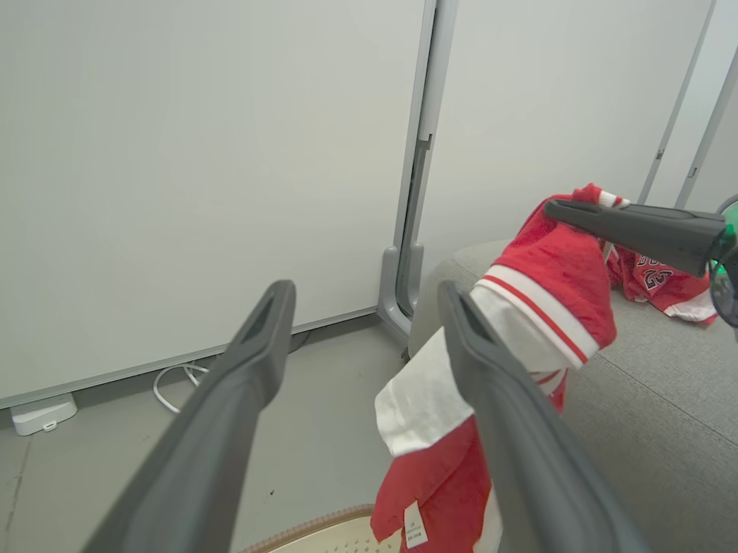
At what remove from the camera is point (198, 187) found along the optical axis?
61.0 cm

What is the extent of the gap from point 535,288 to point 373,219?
25.77 inches

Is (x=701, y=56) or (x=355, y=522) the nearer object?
(x=355, y=522)

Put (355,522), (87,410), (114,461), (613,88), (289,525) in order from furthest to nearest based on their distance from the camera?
1. (613,88)
2. (87,410)
3. (114,461)
4. (289,525)
5. (355,522)

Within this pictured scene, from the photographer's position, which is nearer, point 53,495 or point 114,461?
point 53,495

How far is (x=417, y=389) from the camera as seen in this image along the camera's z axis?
201 millimetres

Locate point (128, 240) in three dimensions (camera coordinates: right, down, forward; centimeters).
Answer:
(-38.0, -5.7, 59.3)

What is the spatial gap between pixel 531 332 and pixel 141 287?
2.129 ft

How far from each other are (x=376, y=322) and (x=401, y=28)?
0.672 meters

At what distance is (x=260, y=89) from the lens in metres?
0.591

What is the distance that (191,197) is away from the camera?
61.1 centimetres

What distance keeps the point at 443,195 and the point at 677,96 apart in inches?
38.96

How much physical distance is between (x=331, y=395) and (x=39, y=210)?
1.880 feet

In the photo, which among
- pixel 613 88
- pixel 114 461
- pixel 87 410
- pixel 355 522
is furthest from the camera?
pixel 613 88

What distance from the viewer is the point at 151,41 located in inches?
19.47

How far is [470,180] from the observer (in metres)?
0.908

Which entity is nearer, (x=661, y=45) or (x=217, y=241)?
(x=217, y=241)

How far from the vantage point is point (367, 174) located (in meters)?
0.761

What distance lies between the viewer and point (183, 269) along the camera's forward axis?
2.159ft

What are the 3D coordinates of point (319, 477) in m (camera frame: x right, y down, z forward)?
(-0.080, 0.327, 0.614)

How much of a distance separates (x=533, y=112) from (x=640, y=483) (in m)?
0.834

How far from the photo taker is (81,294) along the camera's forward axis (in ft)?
1.943

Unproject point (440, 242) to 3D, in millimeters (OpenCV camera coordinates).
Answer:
(184, -87, 954)
